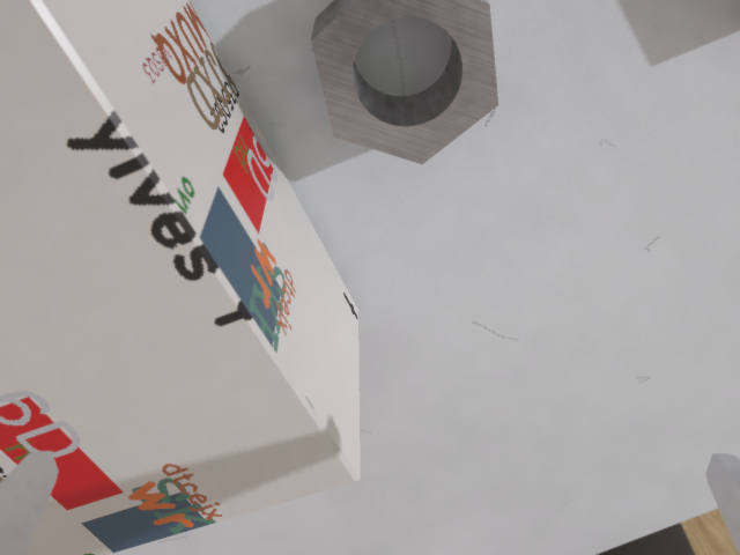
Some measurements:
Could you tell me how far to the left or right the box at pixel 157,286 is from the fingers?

3.4 centimetres left

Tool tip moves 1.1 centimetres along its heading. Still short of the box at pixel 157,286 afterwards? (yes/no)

yes

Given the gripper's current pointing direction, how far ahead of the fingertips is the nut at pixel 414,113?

6.8 centimetres

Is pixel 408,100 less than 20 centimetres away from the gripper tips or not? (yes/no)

yes

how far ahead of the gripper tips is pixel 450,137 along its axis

6.2 centimetres

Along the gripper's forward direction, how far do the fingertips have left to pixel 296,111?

7.9 centimetres

